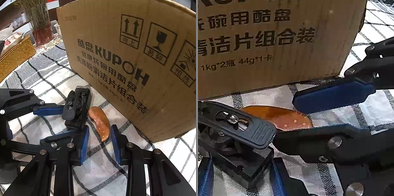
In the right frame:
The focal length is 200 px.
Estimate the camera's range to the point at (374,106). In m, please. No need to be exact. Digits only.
0.18
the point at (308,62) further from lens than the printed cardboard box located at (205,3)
yes
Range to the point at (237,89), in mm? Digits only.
151
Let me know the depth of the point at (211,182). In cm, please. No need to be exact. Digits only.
10
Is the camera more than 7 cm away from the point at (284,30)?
yes
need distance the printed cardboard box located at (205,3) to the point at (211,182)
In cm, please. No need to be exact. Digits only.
10
